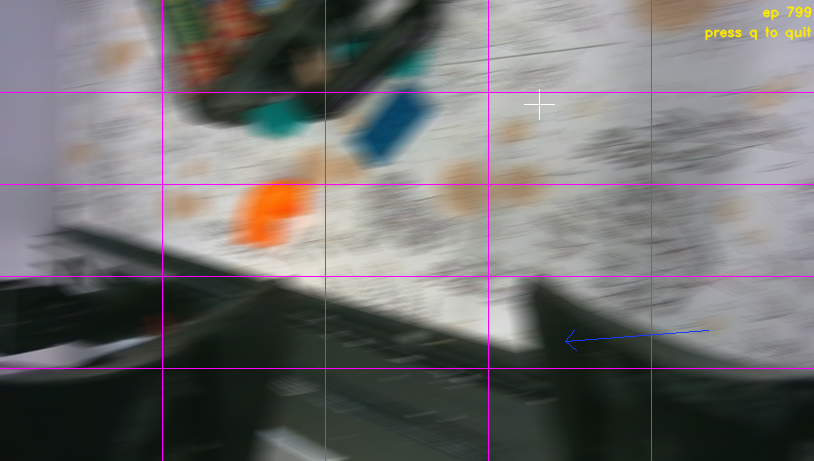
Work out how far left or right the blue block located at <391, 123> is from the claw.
left: 15 mm
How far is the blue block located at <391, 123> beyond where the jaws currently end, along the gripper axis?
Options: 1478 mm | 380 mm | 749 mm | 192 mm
192 mm
